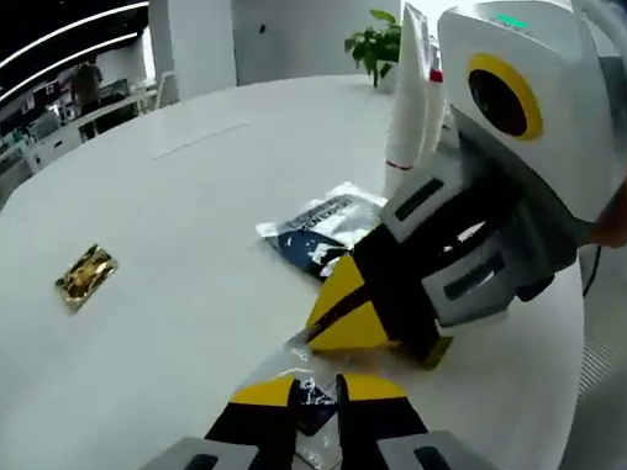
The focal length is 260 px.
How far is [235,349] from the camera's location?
0.13 meters

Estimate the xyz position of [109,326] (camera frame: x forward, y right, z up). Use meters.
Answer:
(0.133, -0.142, -0.061)

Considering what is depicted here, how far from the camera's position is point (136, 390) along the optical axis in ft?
0.34

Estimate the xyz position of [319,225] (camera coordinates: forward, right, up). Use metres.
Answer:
(0.210, 0.004, 0.008)

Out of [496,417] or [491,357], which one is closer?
[496,417]

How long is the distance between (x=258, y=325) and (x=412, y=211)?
10.5 cm

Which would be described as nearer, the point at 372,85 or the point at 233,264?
the point at 233,264

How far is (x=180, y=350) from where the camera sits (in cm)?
12.7

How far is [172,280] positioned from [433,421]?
7.48 inches

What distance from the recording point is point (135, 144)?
438 millimetres

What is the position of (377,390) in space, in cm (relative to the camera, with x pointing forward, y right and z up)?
(7.9, 2.3, -5.5)

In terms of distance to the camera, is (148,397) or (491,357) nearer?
(148,397)

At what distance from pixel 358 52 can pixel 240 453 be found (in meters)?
1.13

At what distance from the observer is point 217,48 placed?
2.15 m

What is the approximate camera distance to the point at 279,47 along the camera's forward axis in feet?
8.40

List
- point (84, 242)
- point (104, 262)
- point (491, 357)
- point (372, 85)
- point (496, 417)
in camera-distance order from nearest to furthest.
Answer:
point (496, 417)
point (491, 357)
point (104, 262)
point (84, 242)
point (372, 85)

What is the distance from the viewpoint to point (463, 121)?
0.09 m

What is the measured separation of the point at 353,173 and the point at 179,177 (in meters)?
0.21

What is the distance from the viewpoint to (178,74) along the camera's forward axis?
6.539 ft

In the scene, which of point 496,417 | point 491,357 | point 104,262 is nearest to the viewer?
point 496,417

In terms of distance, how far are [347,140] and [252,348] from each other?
33.7cm

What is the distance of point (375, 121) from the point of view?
48.0 centimetres

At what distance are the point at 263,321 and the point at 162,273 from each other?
9.2 centimetres
